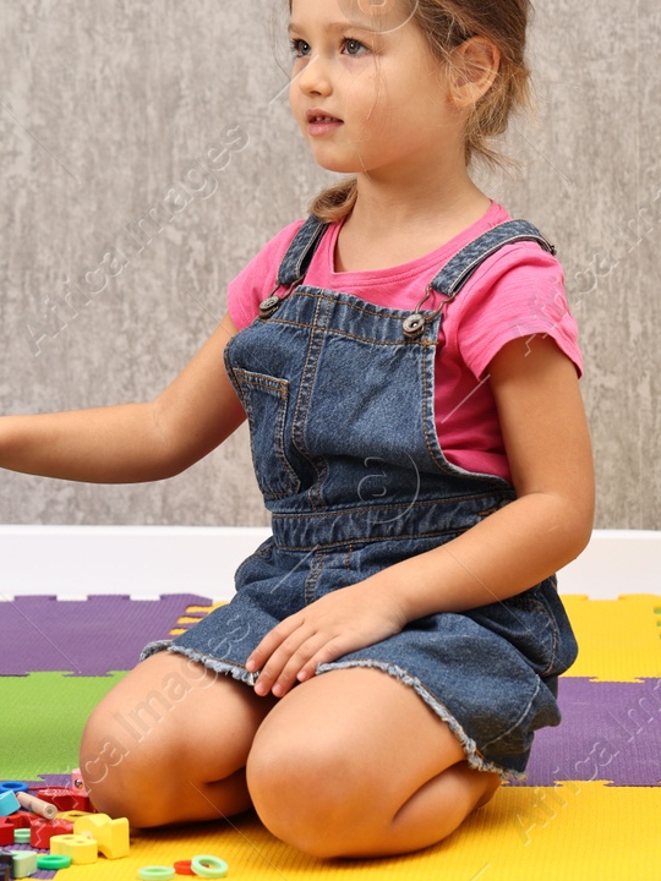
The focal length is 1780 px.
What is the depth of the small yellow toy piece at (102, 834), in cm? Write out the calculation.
Edge pixels: (75, 831), (130, 831)
True size ≈ 4.4 cm
Size in pixels = 130 - 75 = 55 px
Depth = focal length · true size / size in pixels = 1780 · 4.4 / 55 = 142.4 cm
